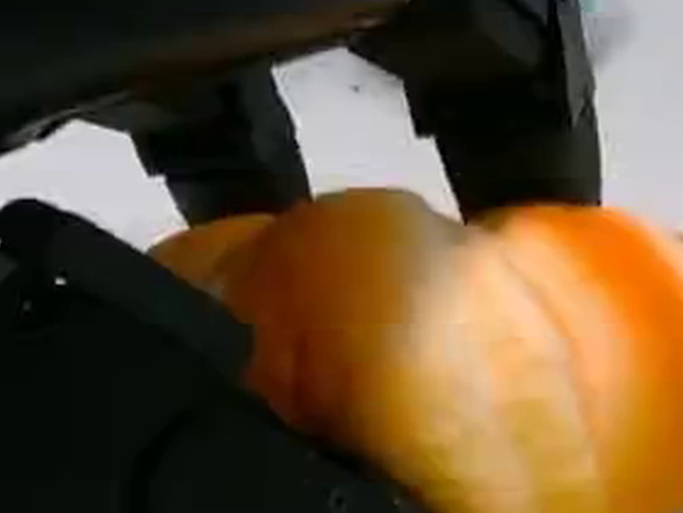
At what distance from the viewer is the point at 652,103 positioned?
0.806 feet

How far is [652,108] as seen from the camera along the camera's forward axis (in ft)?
0.798

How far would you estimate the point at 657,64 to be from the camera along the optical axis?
264mm

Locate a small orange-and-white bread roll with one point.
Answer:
(501,380)

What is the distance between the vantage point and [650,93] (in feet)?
0.820
